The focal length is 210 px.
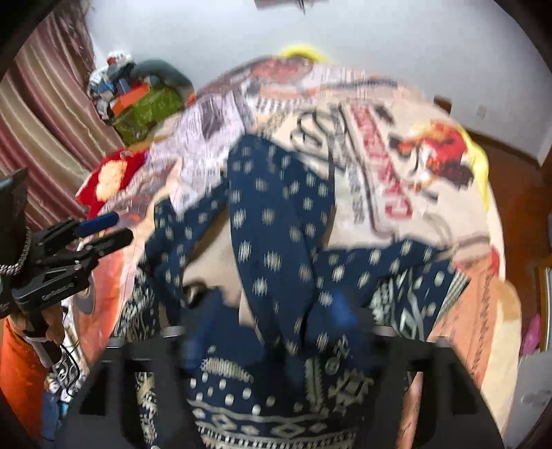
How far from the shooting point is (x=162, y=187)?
40.3 centimetres

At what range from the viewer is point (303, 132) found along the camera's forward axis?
0.31 meters

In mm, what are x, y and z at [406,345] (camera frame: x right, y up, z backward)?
(50, -43, -62)

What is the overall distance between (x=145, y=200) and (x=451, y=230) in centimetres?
53.8

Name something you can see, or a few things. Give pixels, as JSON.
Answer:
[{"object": "striped curtain", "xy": [45, 114]}]

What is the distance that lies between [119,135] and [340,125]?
1.78 meters

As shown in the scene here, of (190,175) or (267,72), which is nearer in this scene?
(190,175)

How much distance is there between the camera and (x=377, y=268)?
0.17 m

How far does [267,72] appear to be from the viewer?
1.562ft

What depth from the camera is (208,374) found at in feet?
0.58

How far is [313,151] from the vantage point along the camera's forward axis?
0.914ft

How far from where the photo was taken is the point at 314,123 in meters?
0.32

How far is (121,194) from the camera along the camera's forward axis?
0.44m

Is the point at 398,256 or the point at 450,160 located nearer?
the point at 398,256

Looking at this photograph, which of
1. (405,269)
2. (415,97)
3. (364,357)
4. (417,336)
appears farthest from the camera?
(415,97)

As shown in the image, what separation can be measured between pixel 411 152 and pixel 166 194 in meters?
0.47

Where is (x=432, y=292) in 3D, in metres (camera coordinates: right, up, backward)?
(0.129, -0.049, -0.138)

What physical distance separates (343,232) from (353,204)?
38 mm
